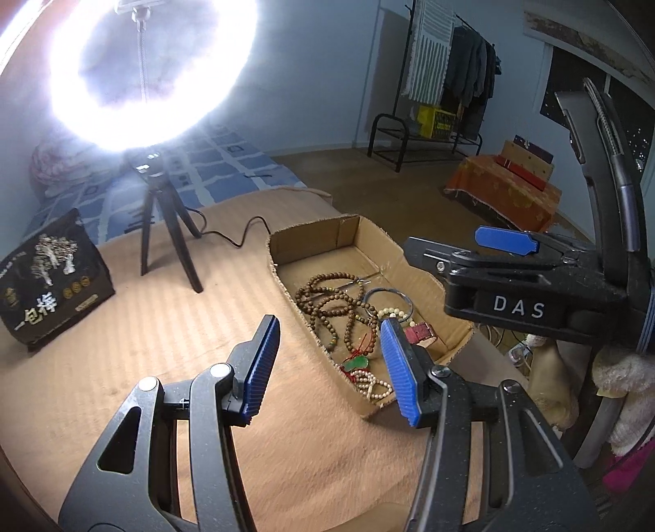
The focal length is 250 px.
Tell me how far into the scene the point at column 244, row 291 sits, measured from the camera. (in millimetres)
347 mm.
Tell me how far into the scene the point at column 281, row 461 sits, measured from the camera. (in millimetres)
185 mm.
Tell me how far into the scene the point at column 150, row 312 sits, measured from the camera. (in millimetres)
290 mm.
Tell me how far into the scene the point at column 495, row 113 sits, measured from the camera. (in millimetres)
2045 mm.
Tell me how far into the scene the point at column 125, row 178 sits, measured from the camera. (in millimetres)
626 mm.
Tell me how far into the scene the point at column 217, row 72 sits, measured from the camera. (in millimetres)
208 mm.
